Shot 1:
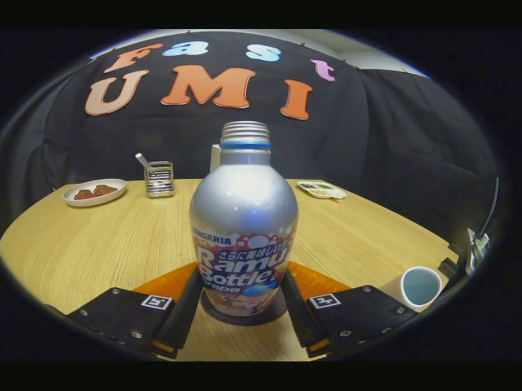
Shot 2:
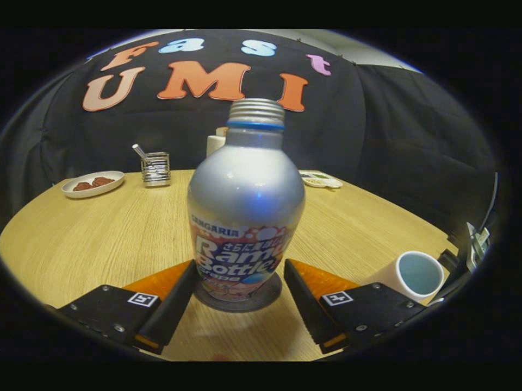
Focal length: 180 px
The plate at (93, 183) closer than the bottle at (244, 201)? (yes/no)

No

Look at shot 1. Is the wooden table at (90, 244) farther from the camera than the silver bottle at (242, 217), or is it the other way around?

The wooden table

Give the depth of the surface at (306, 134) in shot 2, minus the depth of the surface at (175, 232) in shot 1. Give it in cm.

43.5 cm

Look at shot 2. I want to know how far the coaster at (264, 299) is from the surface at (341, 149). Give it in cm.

~83.0 cm

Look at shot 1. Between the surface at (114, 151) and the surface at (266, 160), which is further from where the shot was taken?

The surface at (114, 151)

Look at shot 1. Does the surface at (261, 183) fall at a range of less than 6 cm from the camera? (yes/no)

No

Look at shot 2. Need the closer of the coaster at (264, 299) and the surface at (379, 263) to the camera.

The coaster at (264, 299)

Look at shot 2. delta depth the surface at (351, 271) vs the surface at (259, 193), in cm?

~9.7 cm

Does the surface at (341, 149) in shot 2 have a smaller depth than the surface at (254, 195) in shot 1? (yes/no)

No

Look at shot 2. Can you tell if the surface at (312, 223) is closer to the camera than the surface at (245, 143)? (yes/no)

No

